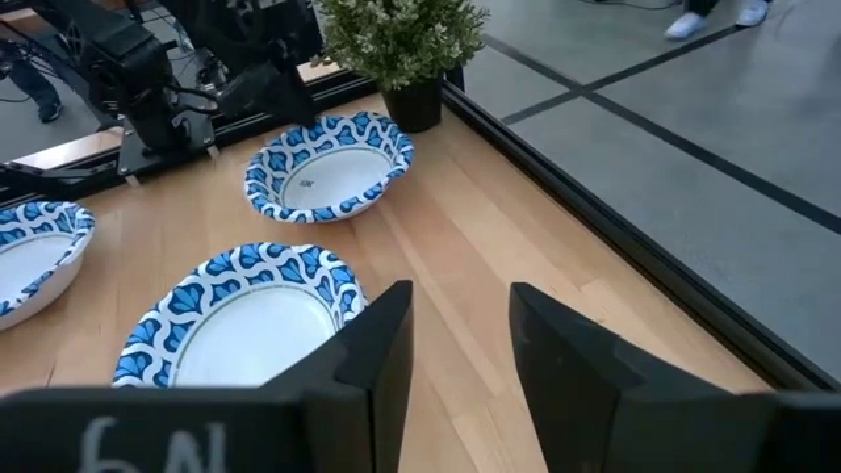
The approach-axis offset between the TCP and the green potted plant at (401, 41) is 0.379 metres.
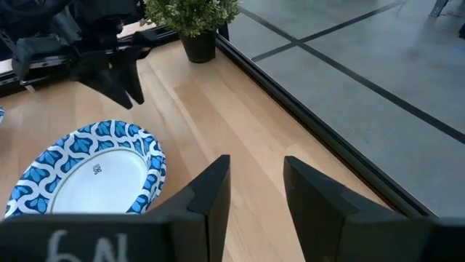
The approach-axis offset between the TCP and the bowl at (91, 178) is 0.191 metres.
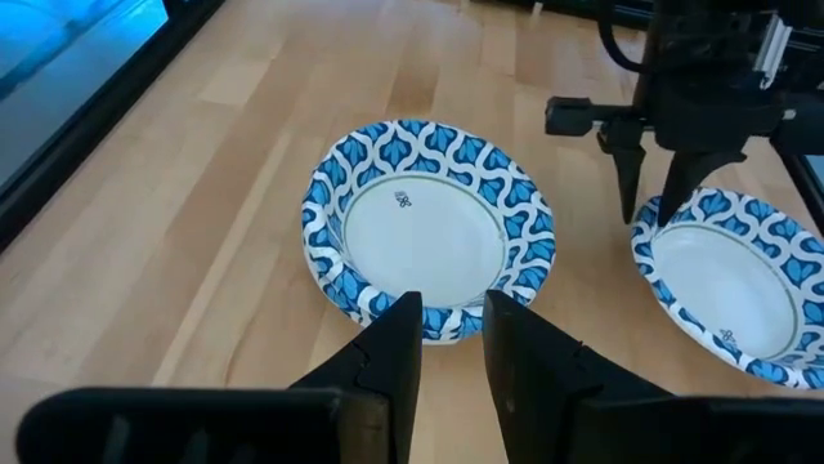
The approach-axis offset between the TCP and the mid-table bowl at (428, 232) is 0.235 metres.
